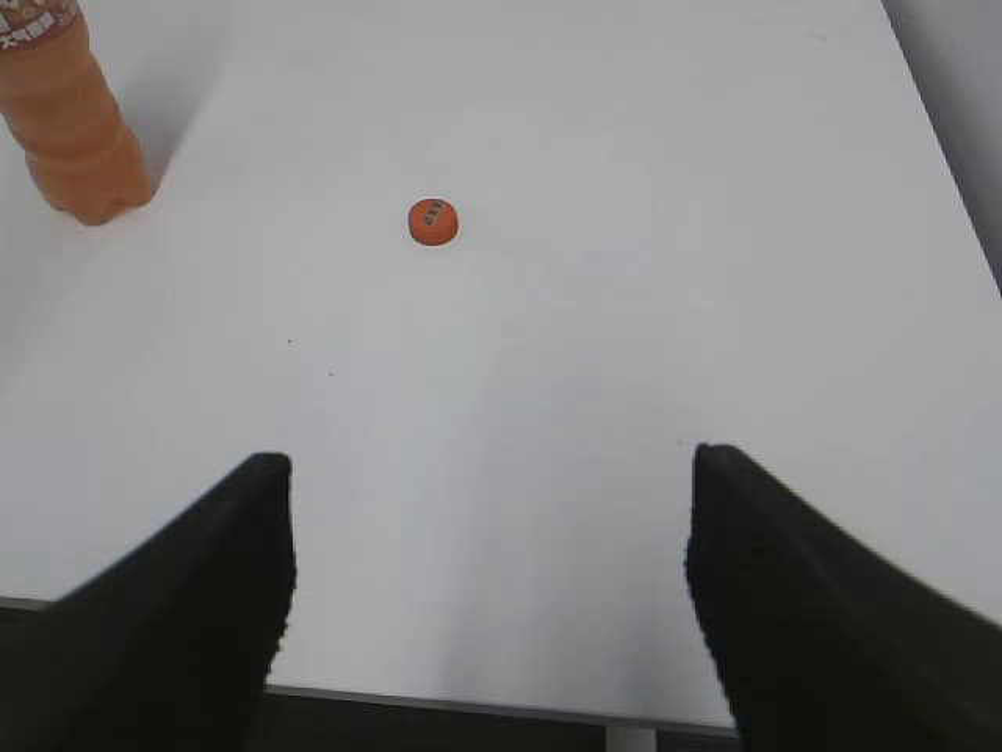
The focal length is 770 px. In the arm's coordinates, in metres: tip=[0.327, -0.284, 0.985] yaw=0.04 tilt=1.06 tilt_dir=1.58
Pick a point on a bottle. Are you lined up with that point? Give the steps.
Bottle: pixel (63, 132)
Spot straight below the gripper: (460, 749)
Error right in the image: about -0.216 m
Error up in the image: about 0.292 m
Image right, in the arm's axes = (cos(yaw), sin(yaw)) = (cos(0.04), sin(0.04)) = (0.999, 0.040)
Image up, in the arm's axes = (-sin(yaw), cos(yaw)) = (-0.040, 0.999)
Move = error right * image right + error up * image up = -0.216 * (0.999, 0.040) + 0.292 * (-0.040, 0.999) = (-0.227, 0.283) m
New position = tip + move = (0.327, -0.284) + (-0.227, 0.283) = (0.100, -0.001) m
Distance to move = sqrt((-0.227)^2 + 0.283^2) = 0.363 m
Lined up (within 0.02 m)? 0.363 >= 0.02, so no
